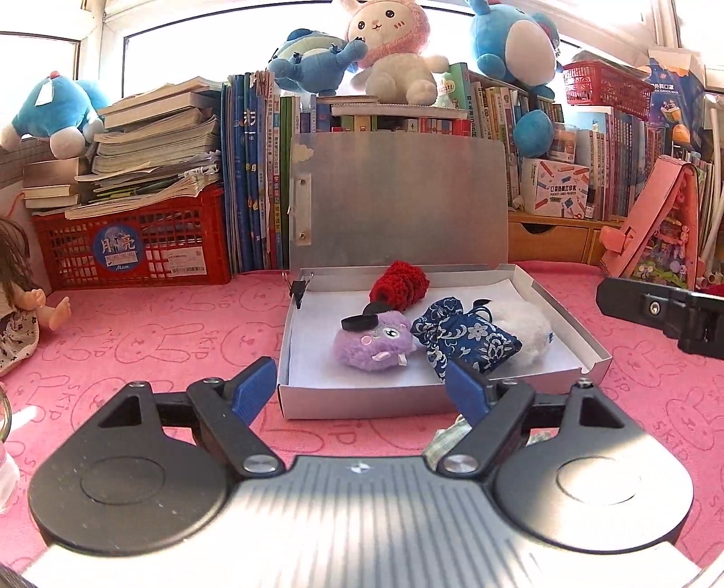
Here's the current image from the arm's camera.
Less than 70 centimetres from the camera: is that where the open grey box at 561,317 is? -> yes
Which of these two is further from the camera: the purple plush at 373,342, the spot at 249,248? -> the spot at 249,248
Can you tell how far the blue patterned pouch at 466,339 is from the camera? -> 27.8 centimetres
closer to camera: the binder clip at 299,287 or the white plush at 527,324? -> the white plush
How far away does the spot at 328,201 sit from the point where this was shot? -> 45.3 centimetres
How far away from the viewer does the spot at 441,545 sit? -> 3.9 centimetres
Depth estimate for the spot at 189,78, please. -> 33.6 centimetres
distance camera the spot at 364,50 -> 41.7 centimetres
